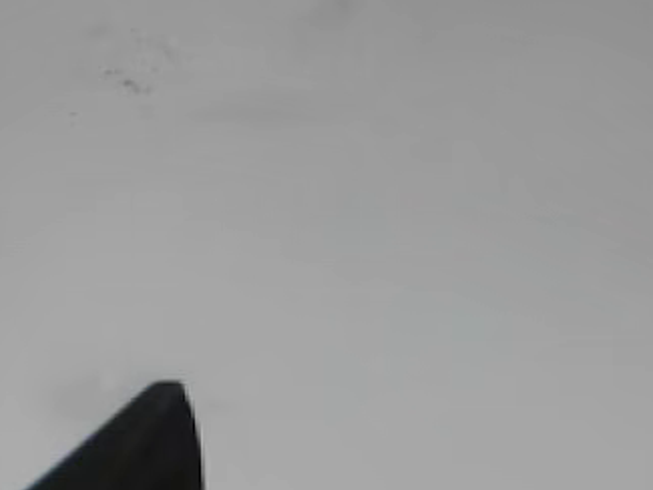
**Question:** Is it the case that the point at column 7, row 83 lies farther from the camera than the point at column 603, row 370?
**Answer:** Yes

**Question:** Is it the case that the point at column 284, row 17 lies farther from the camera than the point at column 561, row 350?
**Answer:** Yes

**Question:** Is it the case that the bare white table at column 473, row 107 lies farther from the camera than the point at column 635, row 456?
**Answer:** Yes

